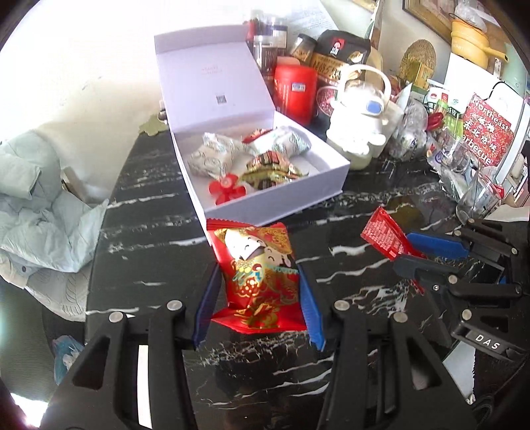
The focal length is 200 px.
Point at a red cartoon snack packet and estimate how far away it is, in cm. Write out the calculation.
Pixel: (254, 257)
Endpoints: (223, 277), (298, 272)
Size in the image = √((298 − 223)² + (277 − 272)²) = 75 px
Actual size ≈ 4.1 cm
Distance from the camera = focal length × actual size ÷ size in the image = 200 × 4.1 ÷ 75 = 10.9 cm
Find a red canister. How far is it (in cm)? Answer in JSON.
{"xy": [295, 82], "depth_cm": 37.6}
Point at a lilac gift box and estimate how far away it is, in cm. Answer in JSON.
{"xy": [214, 90], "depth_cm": 35.7}
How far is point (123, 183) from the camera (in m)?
0.328
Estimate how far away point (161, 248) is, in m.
0.241
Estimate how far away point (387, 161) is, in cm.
40.0
